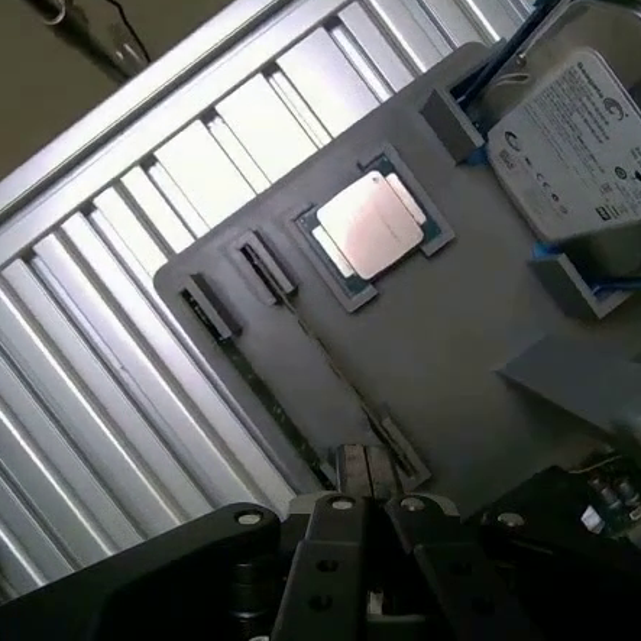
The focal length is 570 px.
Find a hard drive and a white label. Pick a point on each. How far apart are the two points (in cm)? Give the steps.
Hard drive: pixel (628, 155), depth ~ 18.1 cm
White label: pixel (576, 155), depth ~ 20.7 cm
Gap across the image ~ 0.8 cm
Depth gap = 20.7 - 18.1 = 2.6 cm
Total distance = sqrt(gap across the image**2 + depth gap**2) = sqrt(0.8**2 + 2.6**2) = 2.7 cm
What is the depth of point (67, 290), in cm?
30.2
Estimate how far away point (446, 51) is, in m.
0.295
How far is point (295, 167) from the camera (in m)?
0.290
